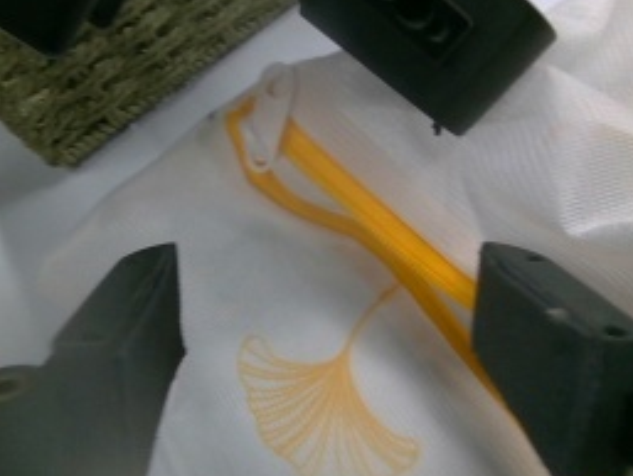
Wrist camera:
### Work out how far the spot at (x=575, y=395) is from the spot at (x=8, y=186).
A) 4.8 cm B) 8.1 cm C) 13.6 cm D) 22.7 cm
D

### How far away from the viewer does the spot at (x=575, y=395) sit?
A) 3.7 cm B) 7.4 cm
B

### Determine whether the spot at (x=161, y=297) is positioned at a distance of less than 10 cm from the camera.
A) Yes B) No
A

